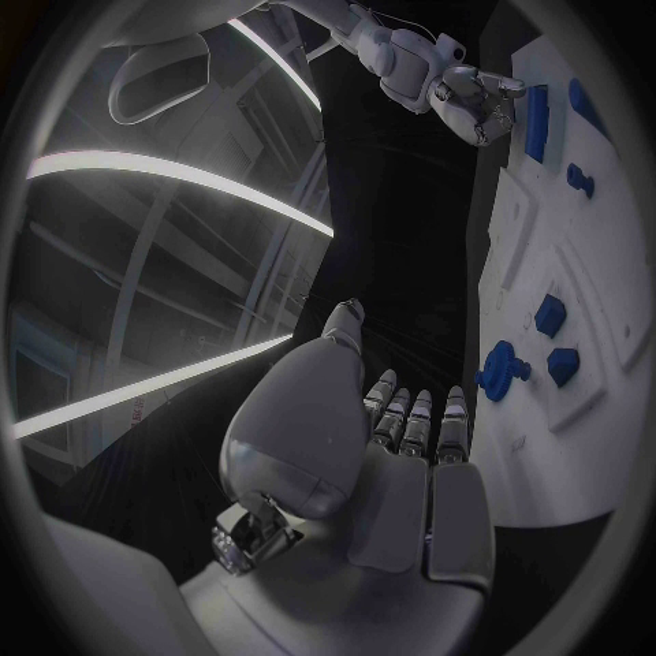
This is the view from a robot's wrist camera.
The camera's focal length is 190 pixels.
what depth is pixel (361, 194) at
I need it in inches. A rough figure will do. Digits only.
52

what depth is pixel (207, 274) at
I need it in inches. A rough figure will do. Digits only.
73

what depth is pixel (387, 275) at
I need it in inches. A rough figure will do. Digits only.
52

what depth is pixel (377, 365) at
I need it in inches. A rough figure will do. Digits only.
41

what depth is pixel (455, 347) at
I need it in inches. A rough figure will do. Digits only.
34

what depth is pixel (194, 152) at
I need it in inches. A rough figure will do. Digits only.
53

